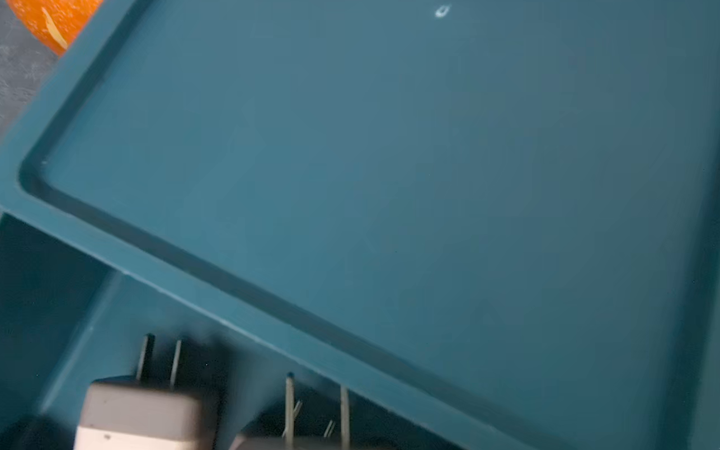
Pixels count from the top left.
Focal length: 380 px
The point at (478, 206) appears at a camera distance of 100 millimeters.
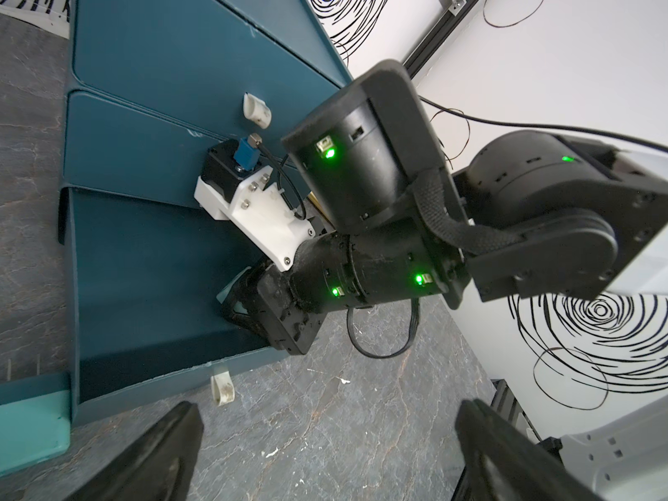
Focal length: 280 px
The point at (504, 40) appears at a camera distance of 634 millimeters.
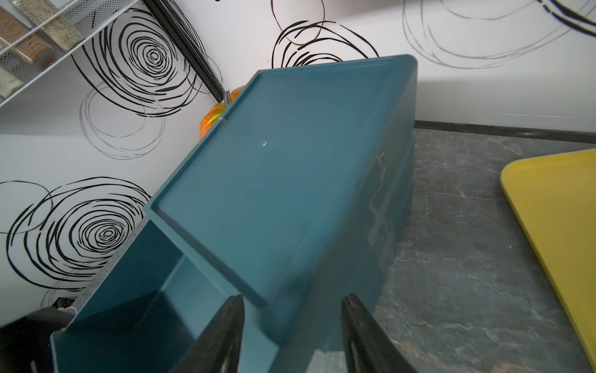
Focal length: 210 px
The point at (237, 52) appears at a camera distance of 591 millimeters.
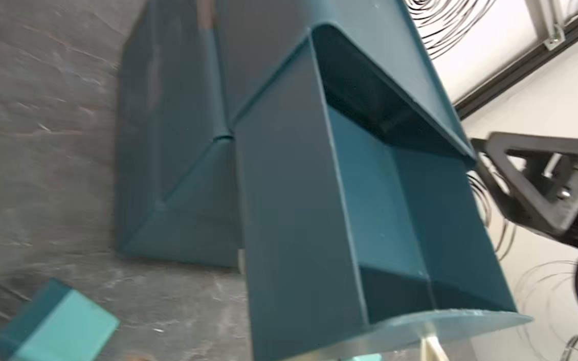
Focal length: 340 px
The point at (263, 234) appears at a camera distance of 143 millimeters.
